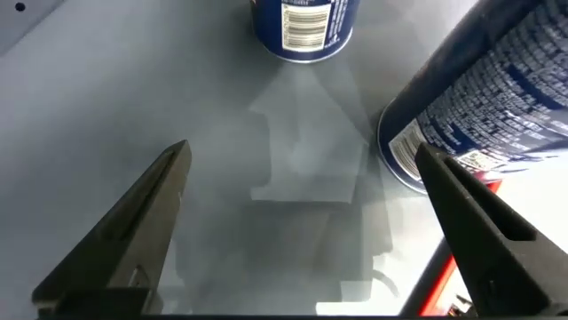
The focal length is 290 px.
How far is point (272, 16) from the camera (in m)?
0.156
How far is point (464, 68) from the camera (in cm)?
9.5
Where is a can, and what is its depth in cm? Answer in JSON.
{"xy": [303, 27], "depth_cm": 15.6}
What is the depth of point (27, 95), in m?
0.183
